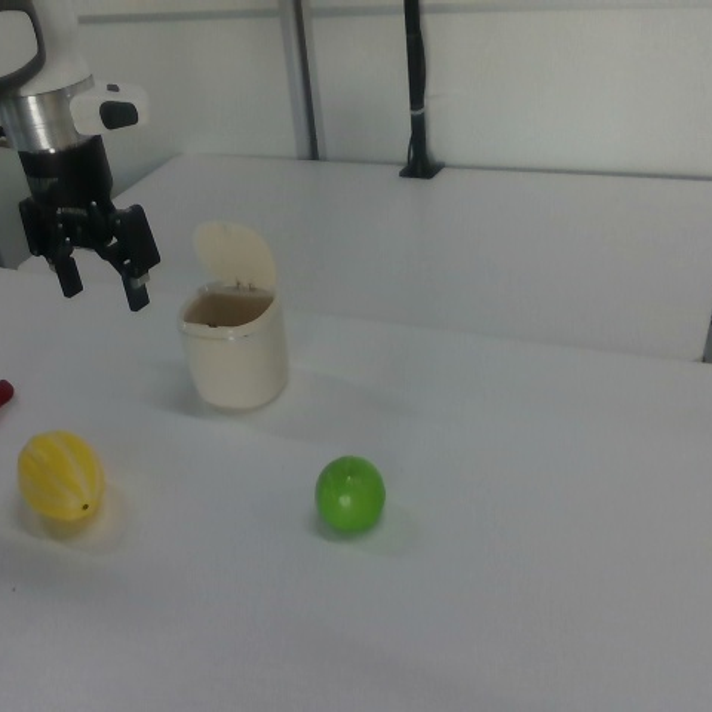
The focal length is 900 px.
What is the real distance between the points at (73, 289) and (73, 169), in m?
0.160
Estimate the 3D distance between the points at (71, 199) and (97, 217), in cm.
2.9
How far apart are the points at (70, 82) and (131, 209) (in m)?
0.119
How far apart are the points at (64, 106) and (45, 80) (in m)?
0.025
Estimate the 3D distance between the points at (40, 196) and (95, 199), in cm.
4.8
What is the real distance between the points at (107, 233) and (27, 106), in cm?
13.9
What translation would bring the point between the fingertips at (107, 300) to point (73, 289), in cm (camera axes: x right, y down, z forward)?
-3.9, -1.2, 1.9
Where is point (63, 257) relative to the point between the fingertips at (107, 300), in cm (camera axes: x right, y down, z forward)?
-4.5, -4.3, 0.2
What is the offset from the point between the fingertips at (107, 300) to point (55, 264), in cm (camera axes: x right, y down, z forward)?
-5.3, -3.6, 0.5
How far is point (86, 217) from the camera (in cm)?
83.0
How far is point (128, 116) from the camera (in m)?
0.784
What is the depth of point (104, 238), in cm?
83.8
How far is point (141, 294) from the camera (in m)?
0.856
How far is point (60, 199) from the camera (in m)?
0.803
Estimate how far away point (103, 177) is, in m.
0.817
